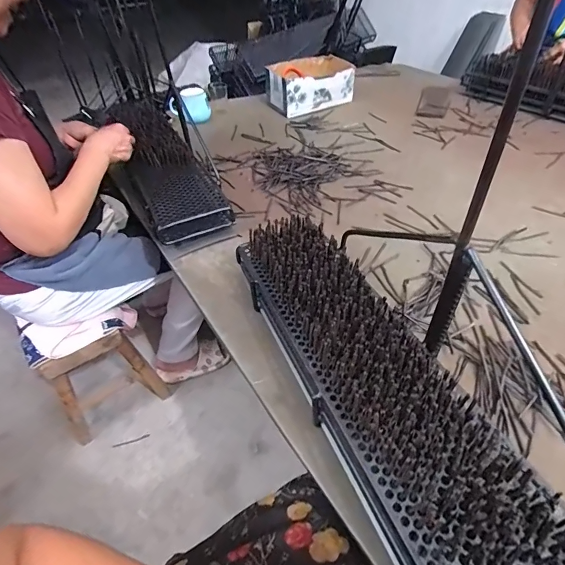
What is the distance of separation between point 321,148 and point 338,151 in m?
0.056

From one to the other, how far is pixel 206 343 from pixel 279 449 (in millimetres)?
354

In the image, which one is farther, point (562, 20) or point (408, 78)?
point (408, 78)

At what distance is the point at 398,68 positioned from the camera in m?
1.507

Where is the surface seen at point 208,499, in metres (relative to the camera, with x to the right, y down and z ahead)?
(-0.173, 0.508, 0.885)

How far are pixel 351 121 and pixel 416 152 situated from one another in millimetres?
296

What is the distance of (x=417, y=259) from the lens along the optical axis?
698mm

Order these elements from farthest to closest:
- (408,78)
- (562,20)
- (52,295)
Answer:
1. (408,78)
2. (562,20)
3. (52,295)

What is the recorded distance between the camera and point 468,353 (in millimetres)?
541

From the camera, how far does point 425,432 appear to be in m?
0.360

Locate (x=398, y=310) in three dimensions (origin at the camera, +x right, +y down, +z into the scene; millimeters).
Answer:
(183, 45, 595)

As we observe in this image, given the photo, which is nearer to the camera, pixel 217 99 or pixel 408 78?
pixel 217 99

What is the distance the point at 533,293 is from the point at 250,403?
27.91 inches

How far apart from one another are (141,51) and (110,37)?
23.6 centimetres

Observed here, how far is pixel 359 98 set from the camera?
1308 mm

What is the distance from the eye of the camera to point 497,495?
1.061ft

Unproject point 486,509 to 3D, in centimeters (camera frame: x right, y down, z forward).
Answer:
(17.4, 19.3, 32.2)

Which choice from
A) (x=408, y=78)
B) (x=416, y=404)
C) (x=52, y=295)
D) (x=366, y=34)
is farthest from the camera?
(x=366, y=34)

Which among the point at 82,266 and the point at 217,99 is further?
the point at 217,99

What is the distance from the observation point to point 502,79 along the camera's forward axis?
1193mm

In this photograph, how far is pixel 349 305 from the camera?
1.540 ft

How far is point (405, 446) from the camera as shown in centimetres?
36.2

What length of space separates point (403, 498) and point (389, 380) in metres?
0.106
